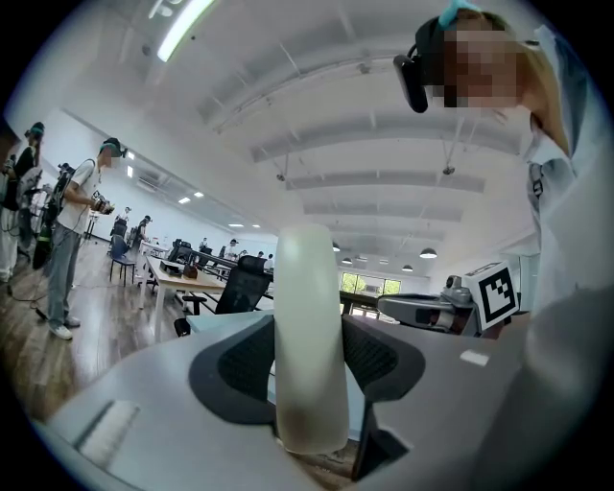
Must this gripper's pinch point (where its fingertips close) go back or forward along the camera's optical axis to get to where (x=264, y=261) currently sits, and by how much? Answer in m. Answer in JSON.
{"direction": "forward", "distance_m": 1.224}

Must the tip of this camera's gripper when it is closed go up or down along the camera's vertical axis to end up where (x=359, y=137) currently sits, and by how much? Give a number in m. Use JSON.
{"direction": "up", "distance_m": 1.967}

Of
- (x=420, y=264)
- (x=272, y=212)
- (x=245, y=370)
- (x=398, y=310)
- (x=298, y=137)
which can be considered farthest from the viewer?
(x=420, y=264)

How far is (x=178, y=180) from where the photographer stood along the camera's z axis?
2046mm

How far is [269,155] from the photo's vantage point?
2476mm

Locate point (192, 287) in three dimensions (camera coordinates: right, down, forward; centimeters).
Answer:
(-104.2, 40.6, 108.9)

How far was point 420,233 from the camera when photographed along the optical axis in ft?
14.307

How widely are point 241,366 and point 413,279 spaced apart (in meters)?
7.254

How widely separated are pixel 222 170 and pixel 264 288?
113.36 inches

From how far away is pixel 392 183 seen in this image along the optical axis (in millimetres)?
3020

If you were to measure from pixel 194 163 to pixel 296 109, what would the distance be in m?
2.147

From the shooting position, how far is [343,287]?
6228 mm

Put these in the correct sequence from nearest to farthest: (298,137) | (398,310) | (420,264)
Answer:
(398,310) → (298,137) → (420,264)

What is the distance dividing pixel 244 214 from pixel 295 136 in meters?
2.150

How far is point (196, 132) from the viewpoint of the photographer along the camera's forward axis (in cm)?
198.9

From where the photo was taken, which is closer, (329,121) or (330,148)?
(329,121)

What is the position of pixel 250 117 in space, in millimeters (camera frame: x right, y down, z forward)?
(-993, -2275, 2009)

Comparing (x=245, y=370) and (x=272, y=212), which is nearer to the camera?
(x=245, y=370)

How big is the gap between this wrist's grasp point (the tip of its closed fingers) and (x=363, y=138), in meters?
2.972

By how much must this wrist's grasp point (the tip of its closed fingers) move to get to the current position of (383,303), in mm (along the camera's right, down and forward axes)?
(101, 32, 70)

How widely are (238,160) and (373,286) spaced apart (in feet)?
21.855

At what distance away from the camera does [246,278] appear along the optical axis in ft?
4.322

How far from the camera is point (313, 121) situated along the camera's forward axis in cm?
218.3

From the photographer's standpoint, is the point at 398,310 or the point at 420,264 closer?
the point at 398,310

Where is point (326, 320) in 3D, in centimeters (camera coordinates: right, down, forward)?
(1.4, 5.1, 8.7)

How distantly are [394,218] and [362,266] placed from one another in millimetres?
2823

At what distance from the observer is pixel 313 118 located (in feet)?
6.975
